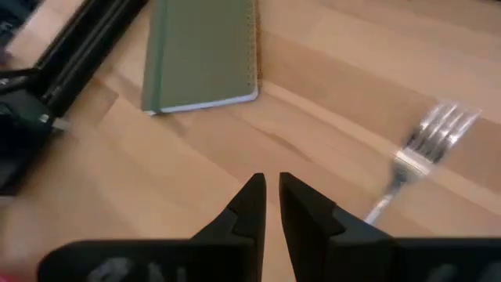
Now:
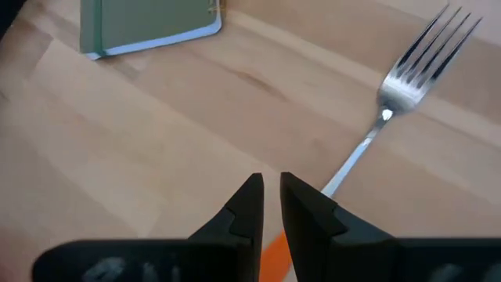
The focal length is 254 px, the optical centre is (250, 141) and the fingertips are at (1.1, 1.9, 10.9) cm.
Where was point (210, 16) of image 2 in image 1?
[249, 87]
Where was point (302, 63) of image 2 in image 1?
[326, 130]
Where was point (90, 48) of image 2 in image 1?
[148, 107]
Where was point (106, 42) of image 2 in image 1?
[162, 103]
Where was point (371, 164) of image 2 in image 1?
[385, 224]
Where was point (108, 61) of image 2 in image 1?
[161, 117]
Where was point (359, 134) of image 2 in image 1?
[375, 195]
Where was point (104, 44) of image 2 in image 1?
[160, 104]
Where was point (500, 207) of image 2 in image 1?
out of view
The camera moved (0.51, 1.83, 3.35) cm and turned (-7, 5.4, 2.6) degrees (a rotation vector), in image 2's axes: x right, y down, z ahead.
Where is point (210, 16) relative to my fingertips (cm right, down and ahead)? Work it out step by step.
In image 1: (249, 87)
Lens distortion: small
Without the rotation = (249, 87) rotated by (7, -5.4, -2.6) degrees = (221, 54)
Parallax in y = 54 - 16 = 38 px
Pixels from centre = 54 - 141 = -87 px
Depth = (focal length * move down - pixels from centre * move ahead) / parallax = (254 * 1.83 - (-87) * 3.35) / 38 = (464.82 - (-291.45)) / 38 = 756.27 / 38 = 19.9 cm
Right of the camera = (x - centre x) * depth / focal length = (210 - 250) * 19.9 / 254 = -3.1 cm
Down from the camera = (y - centre y) * depth / focal length = (16 - 141) * 19.9 / 254 = -9.8 cm
Offset = (right, down, depth) - fingertips = (-3.1, -9.8, 19.9) - (1.1, 1.9, 10.9) = (-4.2, -11.7, 9.0) cm
Is that point where the fingertips would close? no
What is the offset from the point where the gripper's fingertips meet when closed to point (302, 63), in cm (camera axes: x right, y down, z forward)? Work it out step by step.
In image 1: (326, 130)
Lens distortion: small
Without the rotation = (326, 130) rotated by (7, -5.4, -2.6) degrees = (300, 96)
Parallax in y = 96 - 63 = 33 px
Pixels from centre = 96 - 141 = -45 px
Depth = (focal length * move down - pixels from centre * move ahead) / parallax = (254 * 1.83 - (-45) * 3.35) / 33 = (464.82 - (-150.75)) / 33 = 615.57 / 33 = 18.7 cm
Right of the camera = (x - centre x) * depth / focal length = (302 - 250) * 18.7 / 254 = 3.8 cm
Down from the camera = (y - centre y) * depth / focal length = (63 - 141) * 18.7 / 254 = -5.7 cm
Offset = (right, down, depth) - fingertips = (3.8, -5.7, 18.7) - (1.1, 1.9, 10.9) = (2.7, -7.6, 7.8) cm
Is that point where the fingertips would close? no
